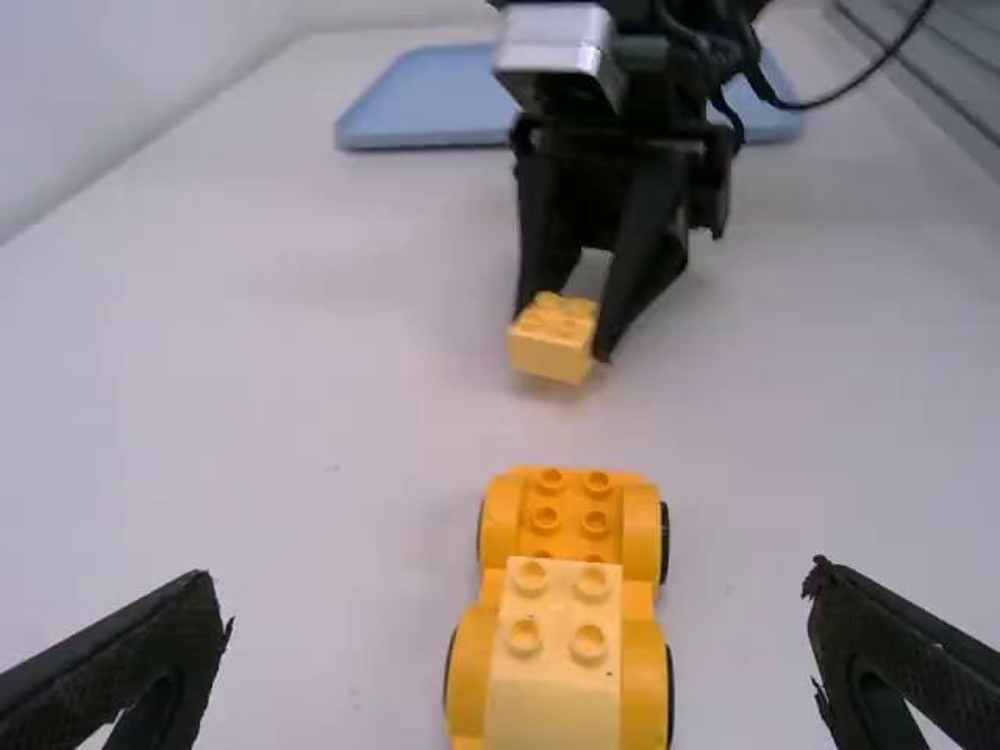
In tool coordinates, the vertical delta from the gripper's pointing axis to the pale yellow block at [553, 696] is 5.9 centimetres down.
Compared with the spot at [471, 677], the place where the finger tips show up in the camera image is higher.
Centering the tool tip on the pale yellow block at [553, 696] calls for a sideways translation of 0.9 centimetres right.
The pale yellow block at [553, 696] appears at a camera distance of 14.5 centimetres.
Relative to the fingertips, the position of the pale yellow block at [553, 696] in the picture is lower.
